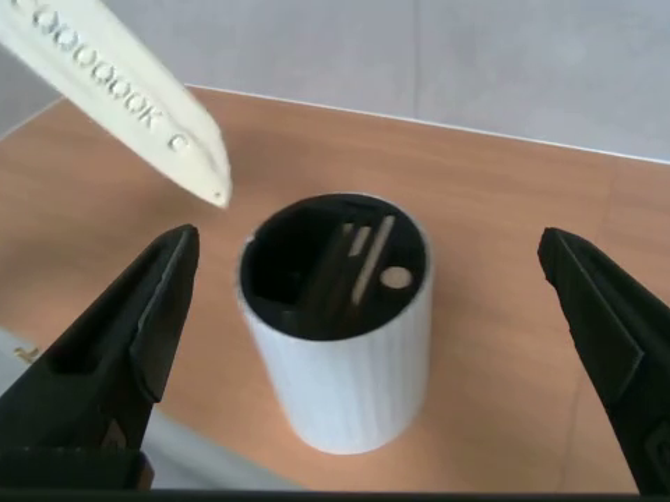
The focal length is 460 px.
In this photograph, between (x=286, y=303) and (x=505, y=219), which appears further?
(x=505, y=219)

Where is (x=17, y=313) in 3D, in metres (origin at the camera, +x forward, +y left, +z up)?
(0.636, 0.445, -0.087)

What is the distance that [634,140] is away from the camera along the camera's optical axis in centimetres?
62.2

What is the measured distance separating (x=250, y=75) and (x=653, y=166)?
27.02 inches

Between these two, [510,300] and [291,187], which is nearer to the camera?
[510,300]

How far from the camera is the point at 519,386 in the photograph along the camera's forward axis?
0.46 meters

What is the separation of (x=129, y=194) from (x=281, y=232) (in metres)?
0.53

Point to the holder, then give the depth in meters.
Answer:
[341, 354], 0.308 meters

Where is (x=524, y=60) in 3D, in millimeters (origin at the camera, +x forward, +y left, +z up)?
(615, -258, 261)

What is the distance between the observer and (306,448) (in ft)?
1.47

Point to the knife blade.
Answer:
(117, 91)

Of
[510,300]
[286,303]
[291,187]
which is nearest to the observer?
[286,303]

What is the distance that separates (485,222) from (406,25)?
12.07 inches

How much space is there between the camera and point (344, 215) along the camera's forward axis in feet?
1.19

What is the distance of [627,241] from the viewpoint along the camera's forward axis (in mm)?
568

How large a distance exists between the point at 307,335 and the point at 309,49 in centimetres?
60.1

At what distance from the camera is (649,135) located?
2.002 ft

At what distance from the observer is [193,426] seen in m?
0.48

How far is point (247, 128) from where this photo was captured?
0.85 meters
